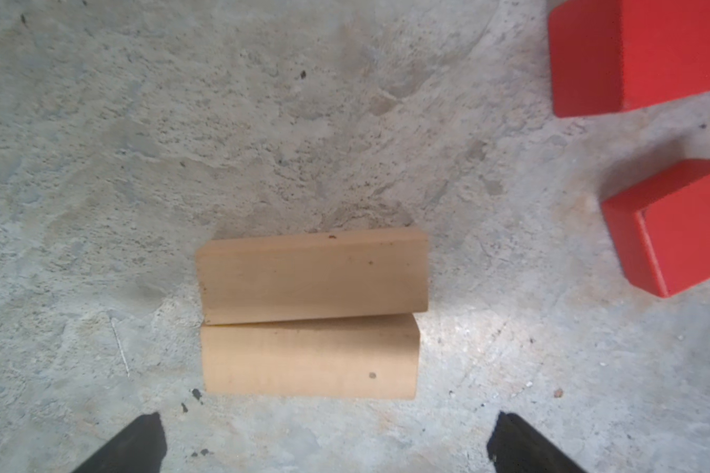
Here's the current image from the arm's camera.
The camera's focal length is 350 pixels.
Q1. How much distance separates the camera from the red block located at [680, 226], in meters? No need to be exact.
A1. 0.11

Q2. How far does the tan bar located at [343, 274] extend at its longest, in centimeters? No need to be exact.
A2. 7

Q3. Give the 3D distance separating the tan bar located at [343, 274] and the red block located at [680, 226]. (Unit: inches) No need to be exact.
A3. 4

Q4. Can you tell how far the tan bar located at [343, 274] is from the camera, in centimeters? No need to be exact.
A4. 11

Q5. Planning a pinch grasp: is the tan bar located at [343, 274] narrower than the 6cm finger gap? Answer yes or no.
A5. Yes.

